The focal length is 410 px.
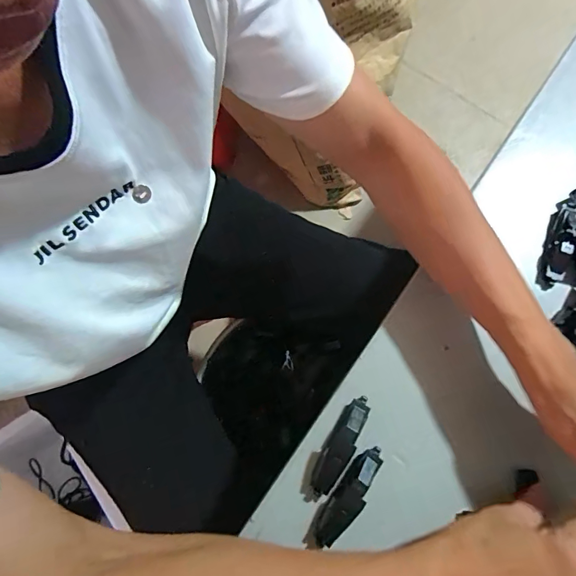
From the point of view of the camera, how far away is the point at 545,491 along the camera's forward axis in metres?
0.322

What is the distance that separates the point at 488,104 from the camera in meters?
1.326

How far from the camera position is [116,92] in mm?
233

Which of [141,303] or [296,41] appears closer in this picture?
[296,41]

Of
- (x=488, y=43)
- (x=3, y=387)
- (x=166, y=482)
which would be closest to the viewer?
(x=3, y=387)

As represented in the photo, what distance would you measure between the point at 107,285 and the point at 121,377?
218 millimetres

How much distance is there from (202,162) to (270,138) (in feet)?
1.854

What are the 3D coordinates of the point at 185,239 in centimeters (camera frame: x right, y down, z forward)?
(-7.7, -3.7, 31.2)

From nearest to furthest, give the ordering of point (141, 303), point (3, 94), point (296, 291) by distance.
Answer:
point (3, 94) < point (141, 303) < point (296, 291)

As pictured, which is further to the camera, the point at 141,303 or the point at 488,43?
the point at 488,43

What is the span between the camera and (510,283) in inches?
12.21

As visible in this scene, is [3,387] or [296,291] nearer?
[3,387]

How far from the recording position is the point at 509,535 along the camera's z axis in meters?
0.264

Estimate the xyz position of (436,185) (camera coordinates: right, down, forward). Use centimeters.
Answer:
(11.4, -7.9, 31.8)

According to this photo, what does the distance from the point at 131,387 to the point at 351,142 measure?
13.88 inches

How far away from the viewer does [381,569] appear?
0.266 metres

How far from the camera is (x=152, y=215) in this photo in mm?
282

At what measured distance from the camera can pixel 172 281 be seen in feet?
1.108

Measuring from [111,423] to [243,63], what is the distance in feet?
1.264

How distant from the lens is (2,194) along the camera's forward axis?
0.198 meters

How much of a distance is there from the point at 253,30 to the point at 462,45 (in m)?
1.420

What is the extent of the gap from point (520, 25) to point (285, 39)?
150.2cm

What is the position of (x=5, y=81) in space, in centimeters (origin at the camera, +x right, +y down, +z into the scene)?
(-12.5, -9.2, 18.4)
